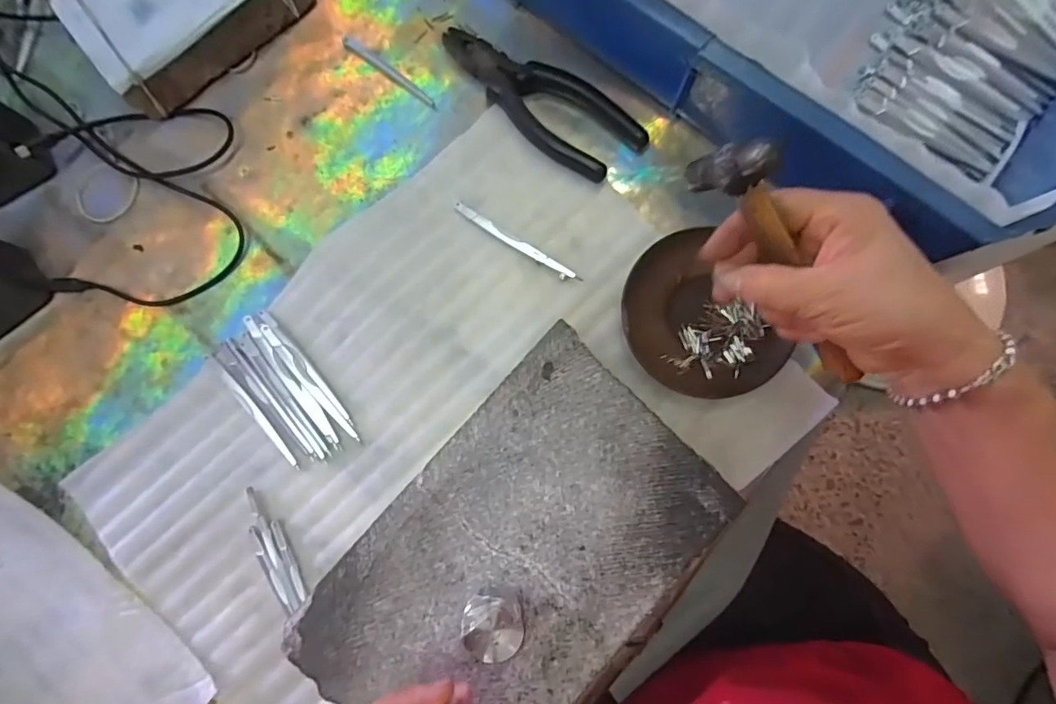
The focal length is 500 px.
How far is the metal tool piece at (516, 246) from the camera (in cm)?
36.3
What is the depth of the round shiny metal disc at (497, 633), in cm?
27.2
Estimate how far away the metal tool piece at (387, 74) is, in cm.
37.9
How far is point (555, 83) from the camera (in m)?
0.36
